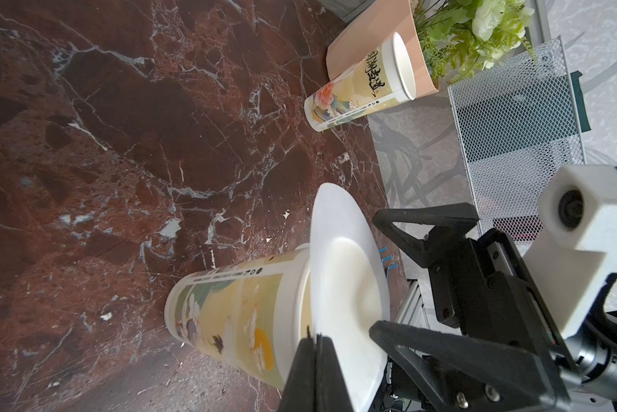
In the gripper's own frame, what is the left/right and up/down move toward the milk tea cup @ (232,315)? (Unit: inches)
1.9 inches to the left and 1.1 inches down.
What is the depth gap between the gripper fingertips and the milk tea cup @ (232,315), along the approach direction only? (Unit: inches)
Around 1.6 inches.
